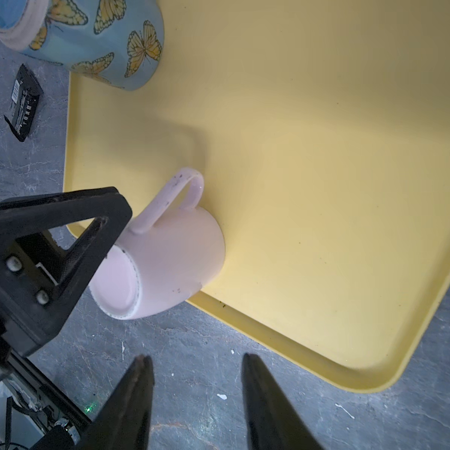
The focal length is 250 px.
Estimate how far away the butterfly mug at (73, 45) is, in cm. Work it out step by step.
Actual size ≈ 12.6 cm
Edge pixels: (4, 45), (164, 45)
Size in pixels = 164 - 4 = 160 px
Distance = focal length · actual size / size in pixels = 250 · 12.6 / 160 = 19.7 cm
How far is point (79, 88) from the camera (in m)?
0.302
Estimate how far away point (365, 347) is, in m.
0.192
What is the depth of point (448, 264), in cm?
15.6
